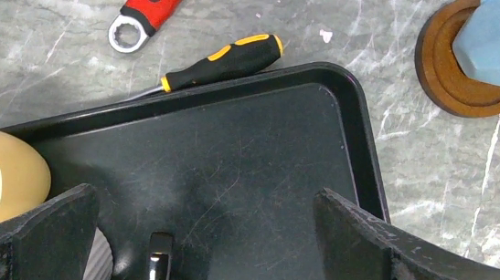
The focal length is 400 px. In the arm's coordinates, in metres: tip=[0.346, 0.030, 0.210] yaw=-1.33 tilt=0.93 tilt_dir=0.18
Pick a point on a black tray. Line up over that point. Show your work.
Black tray: at (208, 160)
Spot straight below the gripper: (193, 175)
Error right in the image ≈ 0.013 m
Error up in the image ≈ 0.014 m
Image right, in the arm's axes = (cos(yaw), sin(yaw)) = (cos(-1.33), sin(-1.33)) = (0.238, -0.971)
Image up, in the arm's axes = (-sin(yaw), cos(yaw)) = (0.971, 0.238)
Move = error right · image right + error up · image up = 0.013 · (0.238, -0.971) + 0.014 · (0.971, 0.238) = (0.017, -0.009) m
Target = tip + move = (0.346, 0.030) + (0.017, -0.009) = (0.363, 0.021) m
Length of the move = √(0.017² + (-0.009)²) = 0.019 m
Lined up before moving (within 0.02 m)? 0.019 < 0.02, so yes
